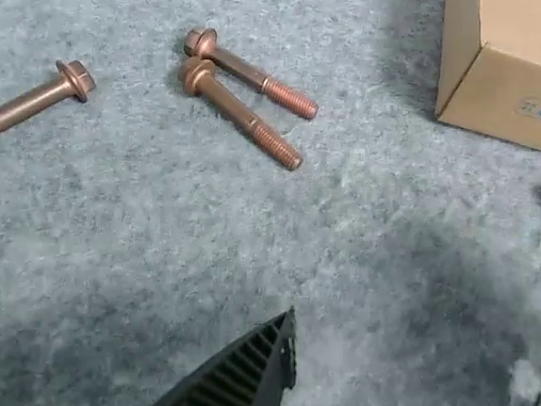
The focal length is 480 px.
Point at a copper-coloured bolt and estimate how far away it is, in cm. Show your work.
Location: (200, 41)
Endpoints: (187, 35), (317, 106)
Size in pixels = sqrt((317 - 187)^2 + (106 - 35)^2) = 148 px
True size: about 7.5 cm
Depth = focal length * true size / size in pixels = 480 * 7.5 / 148 = 24.3 cm
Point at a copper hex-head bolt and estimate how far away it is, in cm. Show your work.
Location: (198, 72)
Endpoints: (185, 61), (285, 167)
Size in pixels = sqrt((285 - 185)^2 + (167 - 61)^2) = 146 px
True size: about 7.1 cm
Depth = focal length * true size / size in pixels = 480 * 7.1 / 146 = 23.3 cm
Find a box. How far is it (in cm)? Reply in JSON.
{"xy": [536, 62], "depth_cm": 22.1}
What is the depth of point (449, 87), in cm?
24.9
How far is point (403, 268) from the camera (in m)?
0.225
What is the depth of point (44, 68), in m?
0.237
